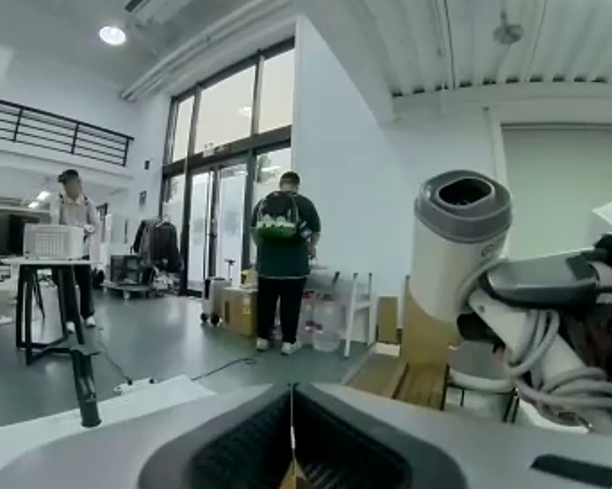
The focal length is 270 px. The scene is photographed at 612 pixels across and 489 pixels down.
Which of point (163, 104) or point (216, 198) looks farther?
point (163, 104)

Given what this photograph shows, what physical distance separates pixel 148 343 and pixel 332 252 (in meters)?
2.088

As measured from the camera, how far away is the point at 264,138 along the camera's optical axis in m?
3.853

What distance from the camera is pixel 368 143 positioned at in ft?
9.425

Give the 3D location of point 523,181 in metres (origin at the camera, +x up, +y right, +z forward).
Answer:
(0.628, 2.126, 2.229)

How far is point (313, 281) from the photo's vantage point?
266.6 centimetres

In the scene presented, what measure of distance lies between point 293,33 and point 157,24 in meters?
2.662

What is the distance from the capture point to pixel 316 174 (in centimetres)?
315.9

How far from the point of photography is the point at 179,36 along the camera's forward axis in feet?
14.046

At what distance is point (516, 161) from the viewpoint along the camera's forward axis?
226.3 cm

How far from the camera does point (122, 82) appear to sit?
5.073m

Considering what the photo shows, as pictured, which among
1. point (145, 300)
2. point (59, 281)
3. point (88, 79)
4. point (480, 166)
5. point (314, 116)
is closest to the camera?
point (59, 281)

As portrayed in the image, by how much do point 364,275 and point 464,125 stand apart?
1.824 metres

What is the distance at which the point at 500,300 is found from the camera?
154 millimetres

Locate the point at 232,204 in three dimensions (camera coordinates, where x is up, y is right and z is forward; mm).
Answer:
(661, -1186, 4255)

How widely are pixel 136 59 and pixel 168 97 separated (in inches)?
44.81

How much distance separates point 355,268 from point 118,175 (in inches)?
226.00

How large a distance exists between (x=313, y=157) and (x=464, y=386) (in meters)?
2.763

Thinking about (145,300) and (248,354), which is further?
(145,300)

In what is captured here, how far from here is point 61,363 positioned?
54.45 inches

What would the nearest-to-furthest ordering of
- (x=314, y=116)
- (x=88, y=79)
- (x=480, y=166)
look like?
(x=480, y=166) < (x=314, y=116) < (x=88, y=79)

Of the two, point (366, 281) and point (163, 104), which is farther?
point (163, 104)

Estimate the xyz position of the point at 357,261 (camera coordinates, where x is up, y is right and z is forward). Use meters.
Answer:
(-0.181, 0.556, 2.865)
